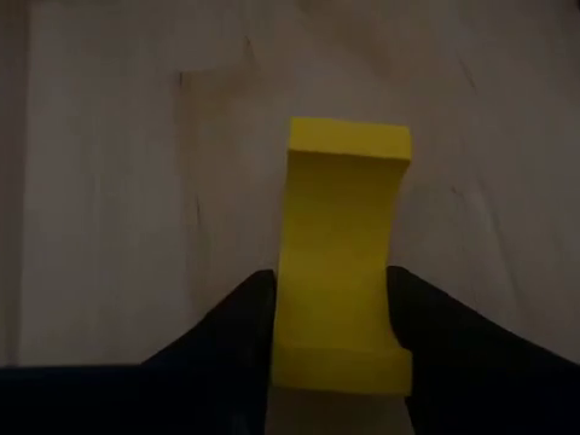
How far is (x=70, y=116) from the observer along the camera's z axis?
107 millimetres

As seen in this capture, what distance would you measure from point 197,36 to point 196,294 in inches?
2.87

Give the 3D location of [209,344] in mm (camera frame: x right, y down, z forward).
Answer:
(-13, 21, 64)

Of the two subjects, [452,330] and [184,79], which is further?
[184,79]

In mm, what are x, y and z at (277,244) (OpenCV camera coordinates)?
(-3, 7, 95)

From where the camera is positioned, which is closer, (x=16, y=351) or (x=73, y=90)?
(x=16, y=351)

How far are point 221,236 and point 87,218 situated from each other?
36 millimetres

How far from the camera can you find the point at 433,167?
0.103 meters

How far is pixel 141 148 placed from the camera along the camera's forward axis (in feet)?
0.345

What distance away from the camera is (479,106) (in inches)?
4.20

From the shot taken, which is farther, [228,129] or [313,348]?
[228,129]

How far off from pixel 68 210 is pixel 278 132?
58 mm

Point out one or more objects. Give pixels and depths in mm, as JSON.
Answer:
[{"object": "yellow block", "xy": [343, 230], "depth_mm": 92}]

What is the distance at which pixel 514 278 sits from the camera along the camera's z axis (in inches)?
3.78

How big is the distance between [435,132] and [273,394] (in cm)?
7.9

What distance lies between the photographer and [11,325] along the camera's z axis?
90 millimetres

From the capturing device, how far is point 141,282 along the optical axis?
94 millimetres

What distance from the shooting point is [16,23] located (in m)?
0.114
